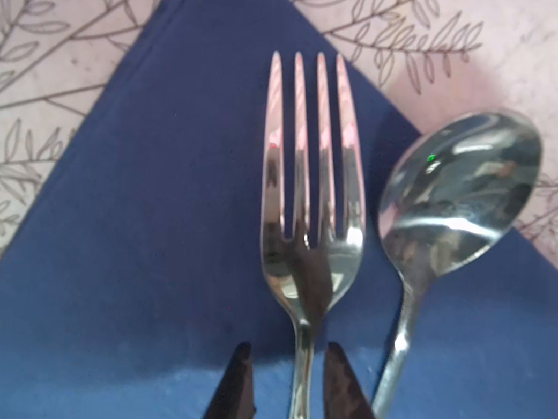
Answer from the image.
Input: Scanning this image left to right, as in English, would you reach the napkin at pixel (135, 236) before or after the centre? Return JSON.
Output: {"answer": "before"}
Input: To move the napkin at pixel (135, 236) farther from the middle of the picture, which way would it have to go, left or right? Return JSON.
Output: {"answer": "left"}
